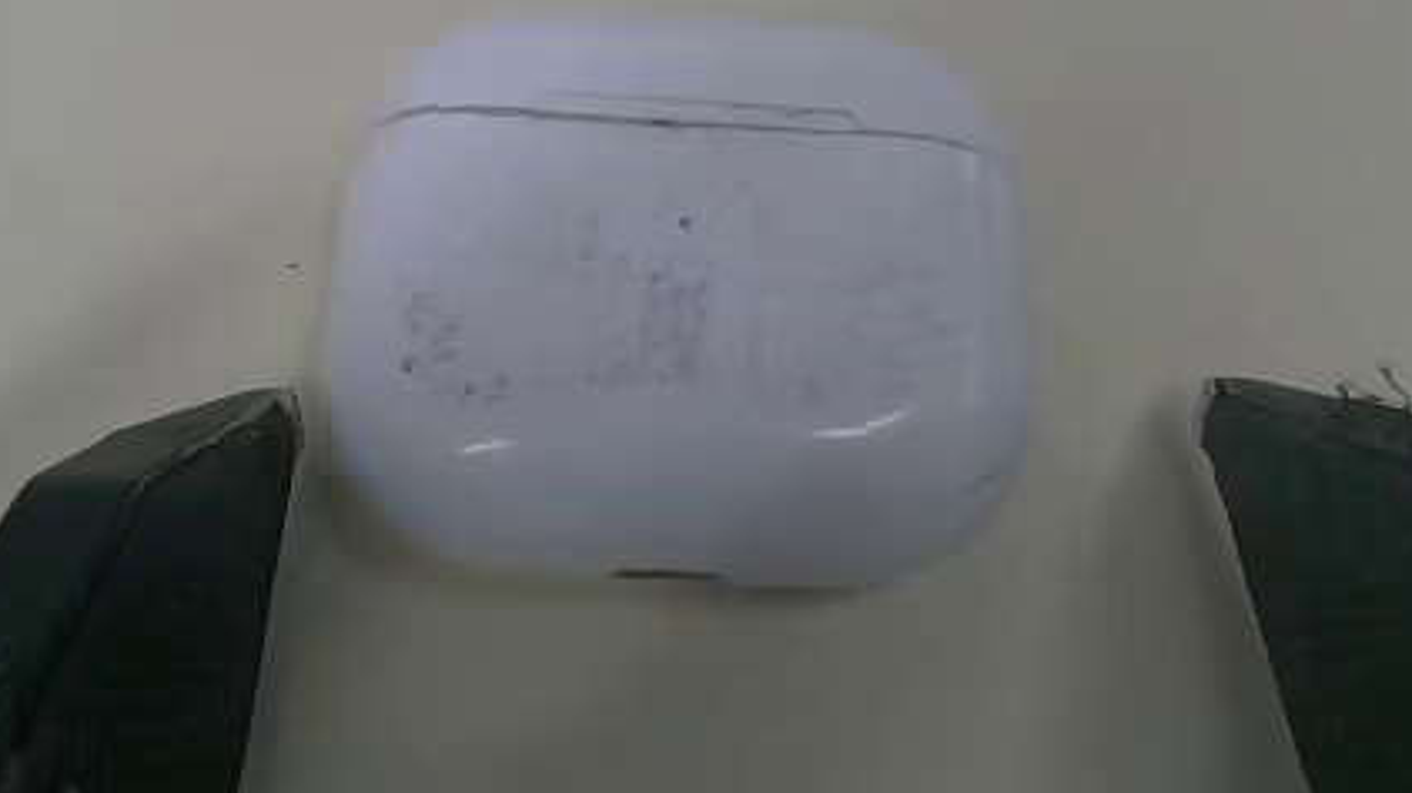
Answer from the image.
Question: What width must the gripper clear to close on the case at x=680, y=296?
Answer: 4.9 centimeters

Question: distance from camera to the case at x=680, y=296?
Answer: 8.9 centimeters

